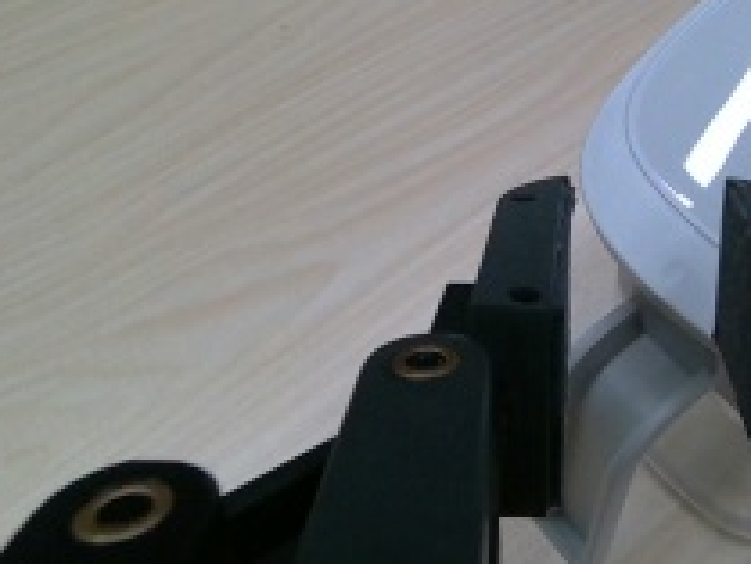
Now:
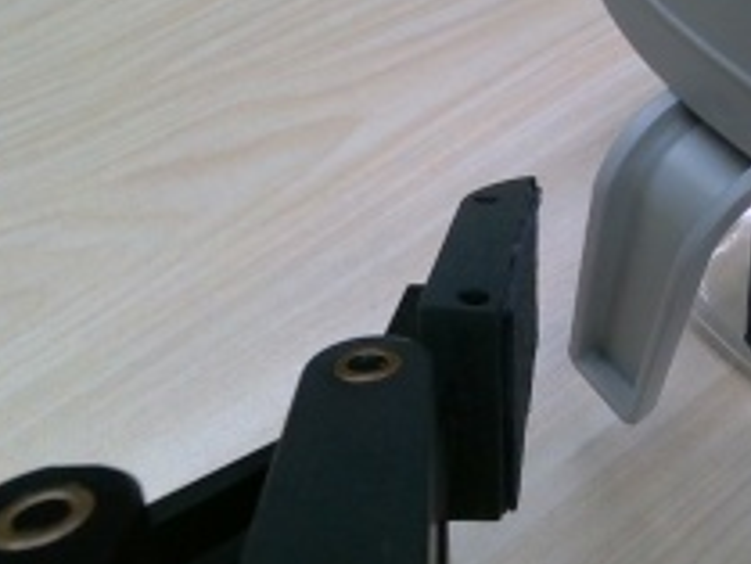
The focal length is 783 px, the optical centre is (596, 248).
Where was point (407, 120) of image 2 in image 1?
[383, 264]
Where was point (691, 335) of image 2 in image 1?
[643, 472]
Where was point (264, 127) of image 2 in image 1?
[250, 275]
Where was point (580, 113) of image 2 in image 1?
hidden
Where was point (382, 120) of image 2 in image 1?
[360, 265]
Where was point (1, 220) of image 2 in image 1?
[7, 378]
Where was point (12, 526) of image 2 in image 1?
on the gripper
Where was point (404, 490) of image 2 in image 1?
on the gripper
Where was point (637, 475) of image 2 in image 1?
out of view
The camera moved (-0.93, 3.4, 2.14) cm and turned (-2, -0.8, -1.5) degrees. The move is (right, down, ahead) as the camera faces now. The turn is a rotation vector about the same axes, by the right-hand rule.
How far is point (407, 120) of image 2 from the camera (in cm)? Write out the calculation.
Match in image 1: (383, 264)
Lens distortion: small
With the camera's turn undone = (383, 264) rotated by (2, 0.8, 1.5) degrees = (395, 231)
Shift in y = 231 - 120 = 111 px
Pixels from centre = 231 - 248 = -17 px
Depth = (focal length * move down - pixels from centre * move ahead) / shift = (783 * 3.4 - (-17) * 2.14) / 111 = (2662.2 - (-36.38)) / 111 = 2698.58 / 111 = 24.3 cm
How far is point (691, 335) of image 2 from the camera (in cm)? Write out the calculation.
Match in image 1: (643, 472)
Lens distortion: small
With the camera's turn undone = (643, 472) rotated by (2, 0.8, 1.5) degrees = (648, 444)
Shift in y = 444 - 335 = 109 px
Pixels from centre = 444 - 248 = 196 px
Depth = (focal length * move down - pixels from centre * move ahead) / shift = (783 * 3.4 - 196 * 2.14) / 109 = (2662.2 - 419.44) / 109 = 2242.76 / 109 = 20.6 cm
